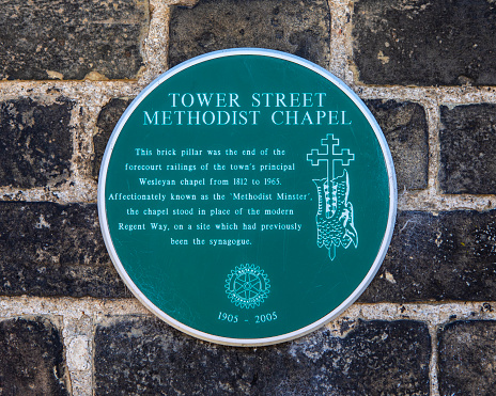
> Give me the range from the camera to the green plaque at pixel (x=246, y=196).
385 mm
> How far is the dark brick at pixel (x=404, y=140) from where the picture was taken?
394 mm
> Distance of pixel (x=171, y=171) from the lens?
384 mm
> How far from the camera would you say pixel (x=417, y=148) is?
394 mm
